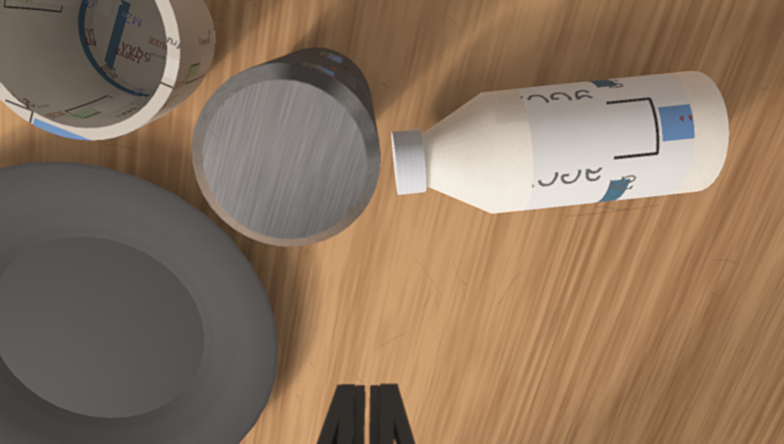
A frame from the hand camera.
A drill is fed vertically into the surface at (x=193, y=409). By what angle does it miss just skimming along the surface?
69 deg

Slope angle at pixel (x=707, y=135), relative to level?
10 deg

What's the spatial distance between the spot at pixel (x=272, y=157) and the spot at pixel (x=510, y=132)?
12 cm

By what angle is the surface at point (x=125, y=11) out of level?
0 deg

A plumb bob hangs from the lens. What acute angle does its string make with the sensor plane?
70 deg

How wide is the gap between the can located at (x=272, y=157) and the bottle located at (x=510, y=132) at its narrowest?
1 cm

